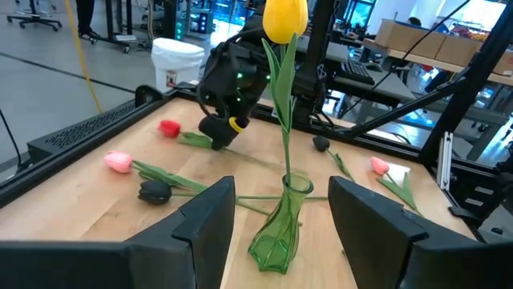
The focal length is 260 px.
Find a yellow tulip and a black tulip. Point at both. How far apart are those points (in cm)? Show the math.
Yellow tulip: at (285, 12), depth: about 18.2 cm
Black tulip: at (155, 189), depth: about 37.9 cm
Gap in the image plane: about 23.1 cm
Depth gap = 37.9 - 18.2 = 19.7 cm
Distance = sqrt(gap in the image plane^2 + depth gap^2) = sqrt(23.1^2 + 19.7^2) = 30.4 cm
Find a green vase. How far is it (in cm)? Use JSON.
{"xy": [273, 247], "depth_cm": 33.0}
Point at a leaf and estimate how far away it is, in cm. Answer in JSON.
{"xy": [195, 140], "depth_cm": 57.0}
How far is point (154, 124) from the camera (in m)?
0.59
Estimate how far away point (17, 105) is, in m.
2.17
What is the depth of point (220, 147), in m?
0.48
